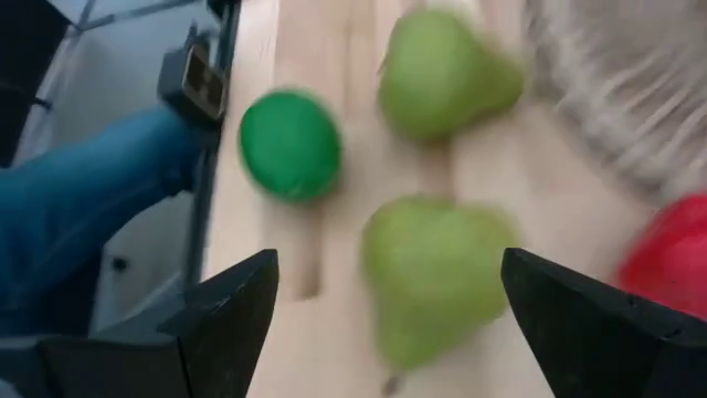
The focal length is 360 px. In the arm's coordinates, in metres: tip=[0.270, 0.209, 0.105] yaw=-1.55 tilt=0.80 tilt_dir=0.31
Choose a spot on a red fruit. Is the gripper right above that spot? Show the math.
Red fruit: pixel (664, 270)
Where the gripper would land: (413, 288)
Gap right in the picture ≈ 0.102 m
Gap up in the picture ≈ 0.006 m
Picture right, in the arm's axes = (cos(yaw), sin(yaw)) = (cos(-1.55), sin(-1.55)) = (0.021, -1.000)
Picture up, in the arm's axes = (-sin(yaw), cos(yaw)) = (1.000, 0.021)
Move = gap right × picture right + gap up × picture up = 0.102 × (0.021, -1.000) + 0.006 × (1.000, 0.021) = (0.008, -0.102) m
New position = tip + move = (0.270, 0.209) + (0.008, -0.102) = (0.278, 0.107) m
Length of the move = √(0.008² + (-0.102)²) = 0.102 m
Lined up (within 0.02 m)? 0.102 ≥ 0.02, so no
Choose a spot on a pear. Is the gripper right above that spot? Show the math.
Pear: pixel (435, 241)
Where the gripper would land: (413, 288)
Gap right in the picture ≈ 0.011 m
Gap up in the picture ≈ 0.019 m
Picture right, in the arm's axes = (cos(yaw), sin(yaw)) = (cos(-1.55), sin(-1.55)) = (0.021, -1.000)
Picture up, in the arm's axes = (-sin(yaw), cos(yaw)) = (1.000, 0.021)
Move = gap right × picture right + gap up × picture up = 0.011 × (0.021, -1.000) + 0.019 × (1.000, 0.021) = (0.019, -0.011) m
New position = tip + move = (0.270, 0.209) + (0.019, -0.011) = (0.289, 0.198) m
Length of the move = √(0.019² + (-0.011)²) = 0.022 m
Lined up (within 0.02 m)? 0.022 ≥ 0.02, so no
